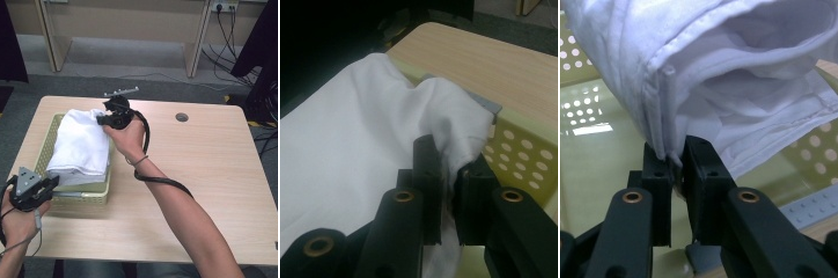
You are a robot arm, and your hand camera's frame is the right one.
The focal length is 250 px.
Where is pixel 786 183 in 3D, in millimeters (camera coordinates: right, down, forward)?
(71, 37, 224)

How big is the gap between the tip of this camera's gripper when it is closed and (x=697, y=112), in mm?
29

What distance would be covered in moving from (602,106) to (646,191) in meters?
0.230

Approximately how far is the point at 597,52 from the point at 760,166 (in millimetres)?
178

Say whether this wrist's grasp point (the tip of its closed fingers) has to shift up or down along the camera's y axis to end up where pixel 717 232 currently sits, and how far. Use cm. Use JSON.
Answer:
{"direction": "down", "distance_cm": 2.2}

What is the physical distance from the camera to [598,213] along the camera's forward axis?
0.185 meters

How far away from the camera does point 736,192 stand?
0.076 metres

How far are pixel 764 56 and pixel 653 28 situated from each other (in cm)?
4.9

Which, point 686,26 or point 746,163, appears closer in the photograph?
point 686,26

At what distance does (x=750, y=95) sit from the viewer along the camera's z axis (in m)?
0.156

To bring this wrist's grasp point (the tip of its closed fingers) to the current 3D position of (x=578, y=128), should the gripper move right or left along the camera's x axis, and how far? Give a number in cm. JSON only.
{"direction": "left", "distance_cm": 11.5}

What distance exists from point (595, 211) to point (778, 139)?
0.142 metres

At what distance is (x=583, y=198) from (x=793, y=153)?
7.15 inches

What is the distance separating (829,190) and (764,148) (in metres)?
0.043

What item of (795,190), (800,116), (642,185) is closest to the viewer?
(642,185)

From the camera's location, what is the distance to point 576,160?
0.218 meters

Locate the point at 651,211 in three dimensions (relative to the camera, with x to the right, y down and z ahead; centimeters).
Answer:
(-1.3, 1.9, 6.4)

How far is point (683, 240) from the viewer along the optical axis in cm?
18.2

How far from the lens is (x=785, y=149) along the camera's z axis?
0.240 meters

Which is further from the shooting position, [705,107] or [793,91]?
[793,91]

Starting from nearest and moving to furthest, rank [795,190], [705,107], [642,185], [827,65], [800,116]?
[642,185], [705,107], [800,116], [795,190], [827,65]

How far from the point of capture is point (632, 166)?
220 mm

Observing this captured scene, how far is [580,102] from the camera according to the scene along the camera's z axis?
0.276 metres

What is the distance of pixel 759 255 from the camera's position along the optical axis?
5.5 centimetres

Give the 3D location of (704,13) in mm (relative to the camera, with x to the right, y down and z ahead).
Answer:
(1, -40, 81)

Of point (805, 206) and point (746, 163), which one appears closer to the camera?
point (805, 206)

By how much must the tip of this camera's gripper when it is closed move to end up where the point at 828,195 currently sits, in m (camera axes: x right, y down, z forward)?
(0.065, 0.017, 0.005)
